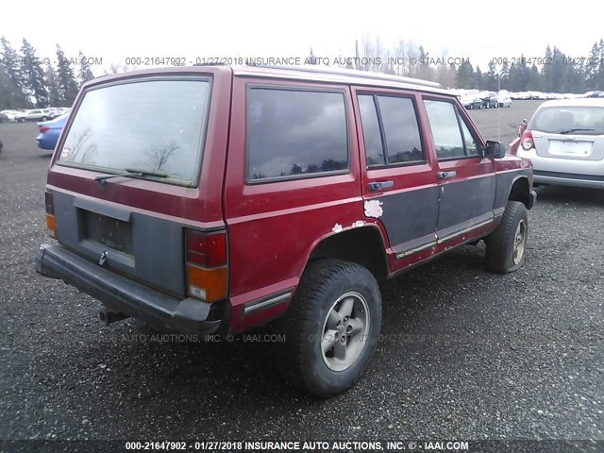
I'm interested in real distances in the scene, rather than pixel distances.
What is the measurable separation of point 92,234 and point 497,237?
3758 millimetres

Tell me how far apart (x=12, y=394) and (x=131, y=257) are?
3.91 feet

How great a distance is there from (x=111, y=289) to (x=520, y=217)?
398 cm

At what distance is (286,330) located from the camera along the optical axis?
2.47 m

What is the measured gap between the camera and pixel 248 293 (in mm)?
2236

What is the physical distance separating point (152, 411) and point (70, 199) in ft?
4.53

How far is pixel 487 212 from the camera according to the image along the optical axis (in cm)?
420

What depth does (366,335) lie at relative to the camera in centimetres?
289

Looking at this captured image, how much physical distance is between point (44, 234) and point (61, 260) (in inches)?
137

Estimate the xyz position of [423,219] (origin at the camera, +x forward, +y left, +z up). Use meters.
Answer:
(3.33, -0.91, 0.05)

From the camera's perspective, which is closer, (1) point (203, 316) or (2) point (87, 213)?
(1) point (203, 316)

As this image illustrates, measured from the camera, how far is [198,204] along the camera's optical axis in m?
2.06

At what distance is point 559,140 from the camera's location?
7.29 metres

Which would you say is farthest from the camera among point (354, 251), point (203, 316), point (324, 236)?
point (354, 251)

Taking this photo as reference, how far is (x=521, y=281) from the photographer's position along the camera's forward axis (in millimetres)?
4508

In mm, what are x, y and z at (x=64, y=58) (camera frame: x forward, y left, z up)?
(53562, 28657, 20225)

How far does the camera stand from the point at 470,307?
3.95 meters

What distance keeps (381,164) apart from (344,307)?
98cm

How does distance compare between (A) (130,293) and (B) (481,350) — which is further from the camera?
(B) (481,350)

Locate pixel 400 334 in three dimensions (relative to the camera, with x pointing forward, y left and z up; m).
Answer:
(3.48, -0.77, -0.85)

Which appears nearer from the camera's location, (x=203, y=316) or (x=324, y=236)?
(x=203, y=316)

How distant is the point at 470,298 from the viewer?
163 inches

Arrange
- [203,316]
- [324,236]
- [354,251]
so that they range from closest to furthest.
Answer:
[203,316] < [324,236] < [354,251]
